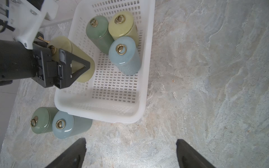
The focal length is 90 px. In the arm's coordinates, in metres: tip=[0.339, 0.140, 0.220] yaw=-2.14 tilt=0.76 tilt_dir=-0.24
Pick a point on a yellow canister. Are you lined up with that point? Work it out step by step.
Yellow canister: at (65, 43)
Going straight down, the gripper lands at: (151, 123)
Offset right in the picture ≈ -0.149 m
Offset up in the picture ≈ 0.157 m
Picture right, in the arm's axes = (cos(yaw), sin(yaw)) = (cos(-2.14), sin(-2.14)) = (-0.539, -0.842)
Picture up, in the arm's axes = (-sin(yaw), cos(yaw)) = (0.842, -0.539)
Move = offset right × picture right + offset up × picture up = -0.149 × (-0.539, -0.842) + 0.157 × (0.842, -0.539) = (0.213, 0.041) m
Target = tip + move = (0.339, 0.140) + (0.213, 0.041) = (0.552, 0.181) m
Distance to move = √(0.213² + 0.041²) = 0.217 m
Lined up (within 0.02 m)? 0.217 ≥ 0.02, so no
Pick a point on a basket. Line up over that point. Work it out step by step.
Basket: at (148, 60)
Going straight down, the gripper lands at: (151, 123)
Offset right in the picture ≈ 0.011 m (measured parallel to the ground, though from here the point appears left of the landing spot)
Offset up in the picture ≈ 0.135 m
Picture right, in the arm's axes = (cos(yaw), sin(yaw)) = (cos(-2.14), sin(-2.14)) = (-0.539, -0.842)
Picture up, in the arm's axes = (-sin(yaw), cos(yaw)) = (0.842, -0.539)
Move = offset right × picture right + offset up × picture up = 0.011 × (-0.539, -0.842) + 0.135 × (0.842, -0.539) = (0.108, -0.082) m
Target = tip + move = (0.339, 0.140) + (0.108, -0.082) = (0.447, 0.058) m
Distance to move = √(0.108² + (-0.082)²) = 0.136 m
Already lined up (within 0.02 m)? 0.136 ≥ 0.02, so no
